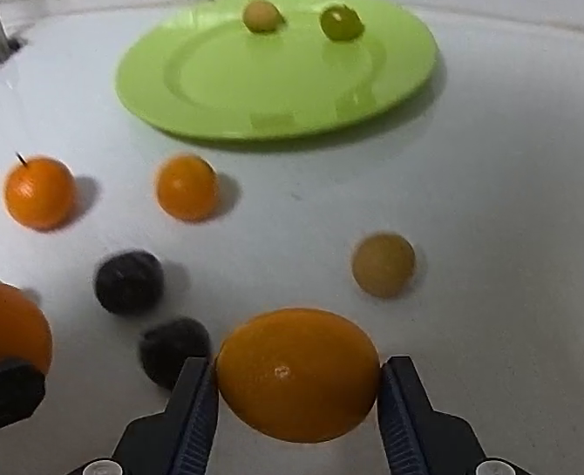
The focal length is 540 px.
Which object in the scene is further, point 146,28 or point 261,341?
point 146,28

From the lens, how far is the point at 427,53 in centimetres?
32.7

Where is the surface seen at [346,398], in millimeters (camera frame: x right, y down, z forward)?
(11, 34, 109)

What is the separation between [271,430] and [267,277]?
0.123m

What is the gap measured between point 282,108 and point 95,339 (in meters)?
0.176

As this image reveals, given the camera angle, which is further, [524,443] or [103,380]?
[103,380]

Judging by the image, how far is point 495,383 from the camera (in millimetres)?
188

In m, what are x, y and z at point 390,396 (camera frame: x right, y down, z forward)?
(0.019, 0.031, 0.101)

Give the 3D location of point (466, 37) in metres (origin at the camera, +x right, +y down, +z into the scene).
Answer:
(0.136, -0.155, 0.383)

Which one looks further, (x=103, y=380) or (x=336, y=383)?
(x=103, y=380)

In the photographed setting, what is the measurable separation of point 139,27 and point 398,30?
0.239 meters

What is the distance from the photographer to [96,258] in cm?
25.1

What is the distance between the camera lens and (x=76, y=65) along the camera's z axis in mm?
410

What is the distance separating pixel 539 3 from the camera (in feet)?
1.271

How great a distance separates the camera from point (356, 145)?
296 mm

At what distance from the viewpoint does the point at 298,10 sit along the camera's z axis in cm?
40.8

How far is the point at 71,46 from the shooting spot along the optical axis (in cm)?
44.1

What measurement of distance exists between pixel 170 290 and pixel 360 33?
0.810 feet

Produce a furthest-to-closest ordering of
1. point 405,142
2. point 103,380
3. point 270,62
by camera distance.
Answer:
point 270,62, point 405,142, point 103,380

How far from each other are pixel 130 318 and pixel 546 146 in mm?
241

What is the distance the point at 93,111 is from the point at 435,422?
333 millimetres

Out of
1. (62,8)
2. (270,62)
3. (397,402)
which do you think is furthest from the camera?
(62,8)

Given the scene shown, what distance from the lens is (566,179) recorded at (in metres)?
0.263
